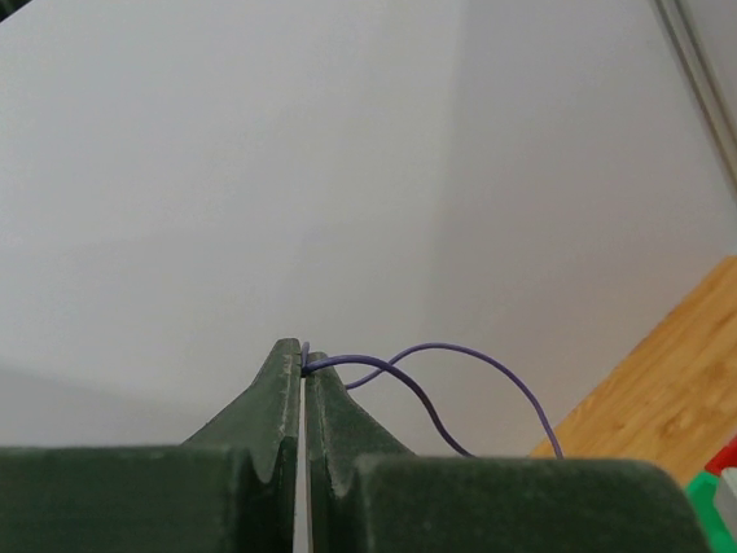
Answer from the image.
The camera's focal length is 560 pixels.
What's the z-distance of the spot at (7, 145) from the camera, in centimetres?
The camera is 56.9 cm from the spot at (7, 145).
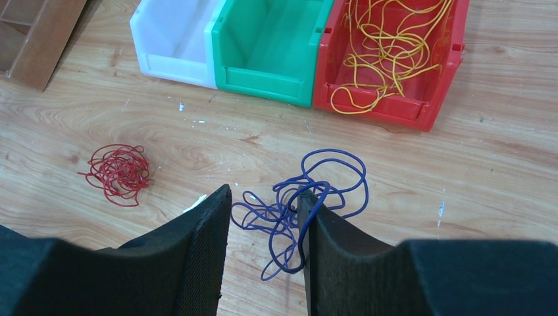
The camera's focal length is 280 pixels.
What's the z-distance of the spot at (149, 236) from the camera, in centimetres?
The camera is 8.5 cm from the spot at (149, 236).
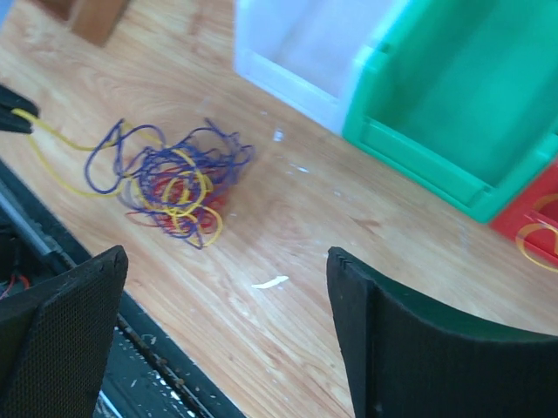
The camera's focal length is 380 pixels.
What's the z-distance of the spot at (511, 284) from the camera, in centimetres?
The camera is 28.7 cm from the spot at (511, 284).
